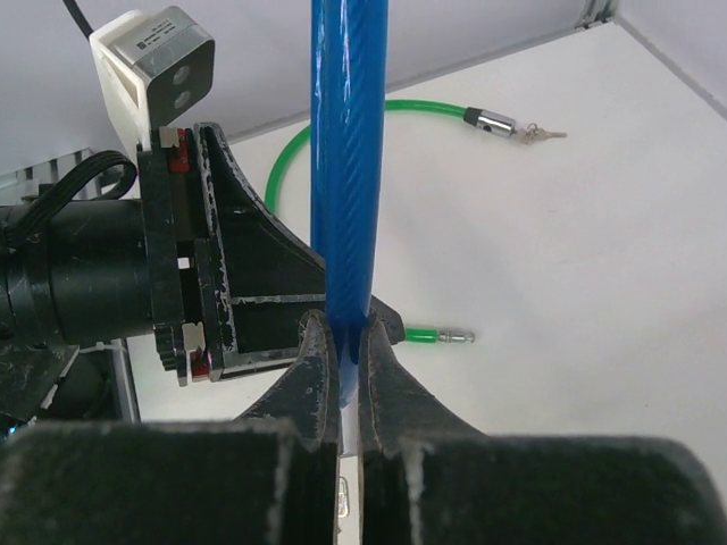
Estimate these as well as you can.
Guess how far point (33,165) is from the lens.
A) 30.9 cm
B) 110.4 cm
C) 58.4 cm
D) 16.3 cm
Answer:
C) 58.4 cm
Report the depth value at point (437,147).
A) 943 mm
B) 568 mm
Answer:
B) 568 mm
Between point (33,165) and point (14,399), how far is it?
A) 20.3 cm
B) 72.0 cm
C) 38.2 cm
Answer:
C) 38.2 cm
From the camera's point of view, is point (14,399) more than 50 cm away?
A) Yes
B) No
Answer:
B) No
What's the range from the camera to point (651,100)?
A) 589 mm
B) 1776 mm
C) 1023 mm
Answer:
A) 589 mm
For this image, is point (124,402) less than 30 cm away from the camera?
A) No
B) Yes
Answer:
A) No
